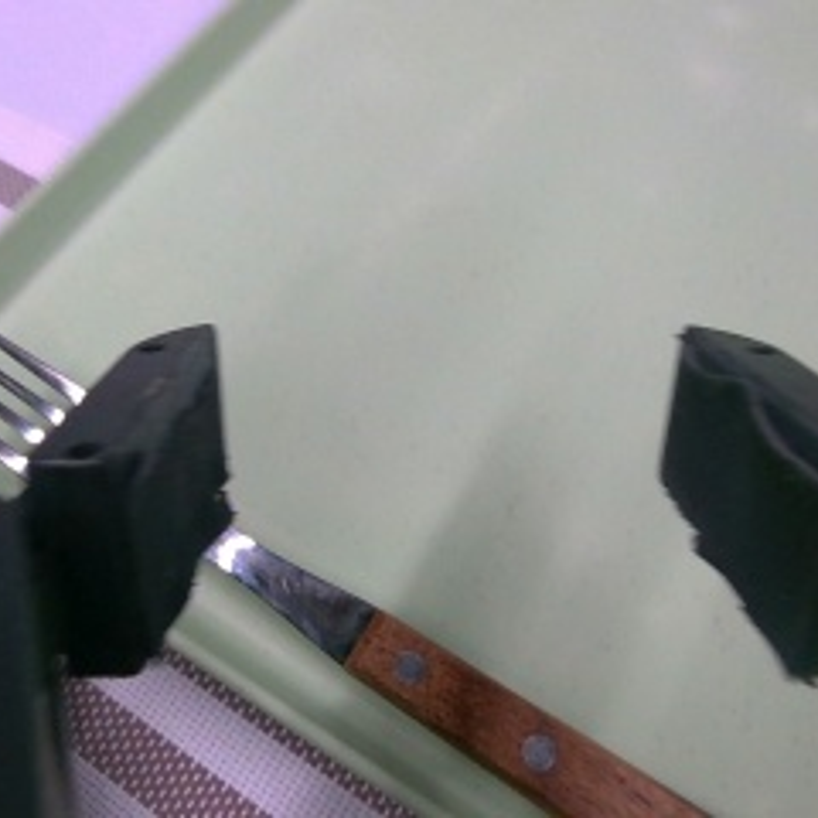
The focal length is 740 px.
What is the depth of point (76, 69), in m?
0.216
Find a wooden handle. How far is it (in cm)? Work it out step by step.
Pixel: (567, 775)
Edge pixels: (499, 775), (540, 709)
Apparent span = sqrt((540 - 499)**2 + (775 - 709)**2) = 78 px
Actual span ~ 1.4 cm
Distance = focal length * actual span / apparent span = 740 * 1.4 / 78 = 13.3 cm
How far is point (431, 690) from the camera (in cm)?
13.7
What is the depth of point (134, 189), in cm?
19.3
